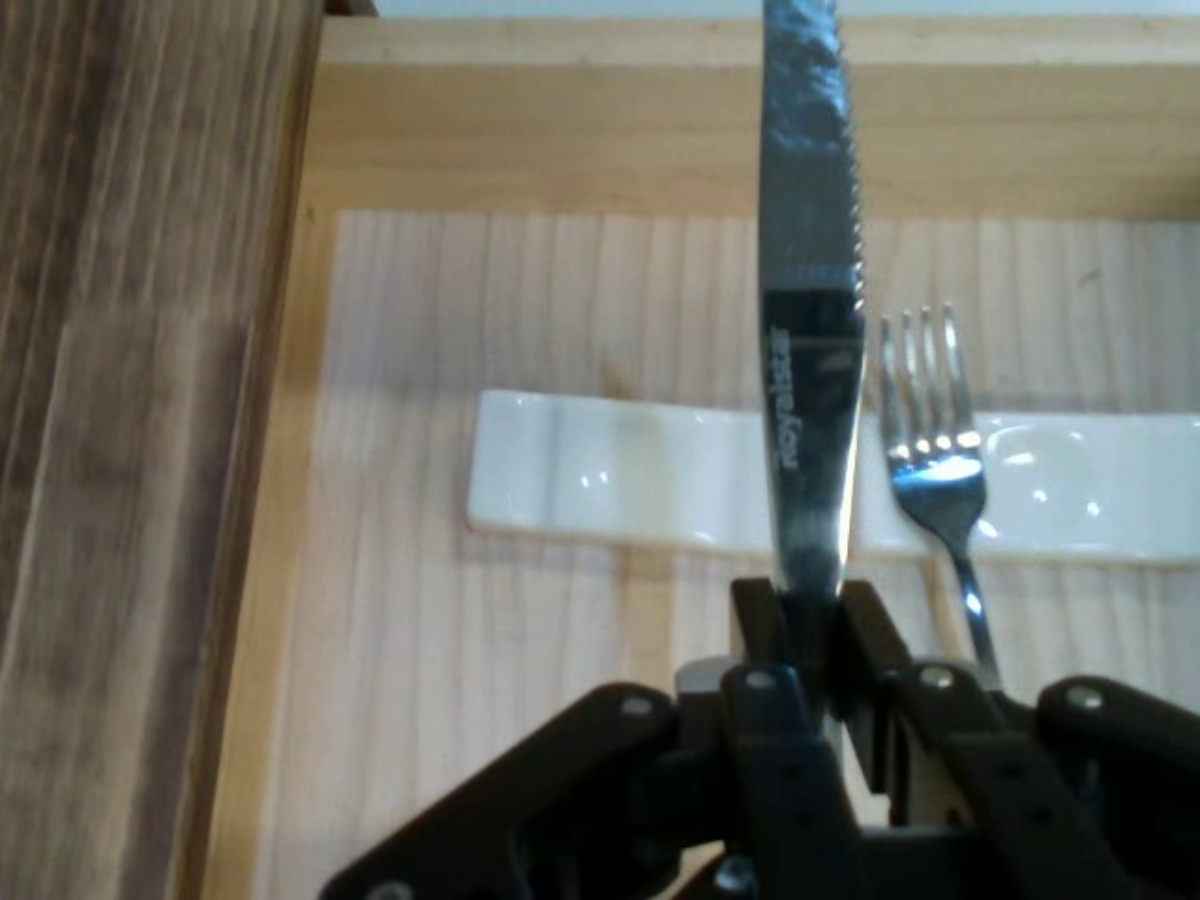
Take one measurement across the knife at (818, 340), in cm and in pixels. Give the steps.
Real span ≈ 1.4 cm
Endpoints: (762, 342), (863, 340)
Apparent span = √((863 − 762)² + (342 − 340)²) = 101 px
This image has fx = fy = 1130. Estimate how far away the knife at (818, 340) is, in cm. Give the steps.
Depth = focal length × real span / apparent span = 1130 × 1.4 / 101 = 15.7 cm
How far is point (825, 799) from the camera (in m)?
0.105
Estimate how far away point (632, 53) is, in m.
0.324
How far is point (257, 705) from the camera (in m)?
0.363
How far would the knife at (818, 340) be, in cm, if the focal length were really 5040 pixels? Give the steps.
Depth = focal length × real span / apparent span = 5040 × 1.4 / 101 = 69.9 cm
